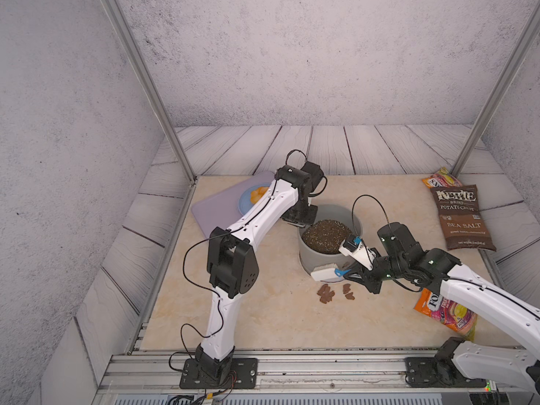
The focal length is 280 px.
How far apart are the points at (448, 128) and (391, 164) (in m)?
0.258
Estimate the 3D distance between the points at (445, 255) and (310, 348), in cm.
49.2
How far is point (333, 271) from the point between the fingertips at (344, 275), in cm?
3.4
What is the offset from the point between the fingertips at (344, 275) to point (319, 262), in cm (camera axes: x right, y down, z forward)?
-6.6, -2.4, 5.0
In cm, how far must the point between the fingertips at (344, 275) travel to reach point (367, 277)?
10.8
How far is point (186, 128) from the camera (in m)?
1.083
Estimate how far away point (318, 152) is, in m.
1.173
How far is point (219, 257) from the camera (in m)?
0.546
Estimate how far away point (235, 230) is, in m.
0.548
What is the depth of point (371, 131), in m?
1.096
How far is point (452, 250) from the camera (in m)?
0.984
